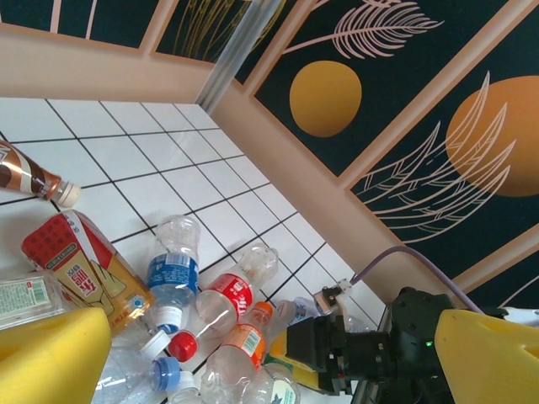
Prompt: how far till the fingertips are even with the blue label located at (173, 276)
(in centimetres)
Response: 25.0

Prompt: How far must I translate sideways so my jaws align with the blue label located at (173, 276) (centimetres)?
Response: left: 11.7

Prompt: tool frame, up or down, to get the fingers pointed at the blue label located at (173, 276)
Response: down

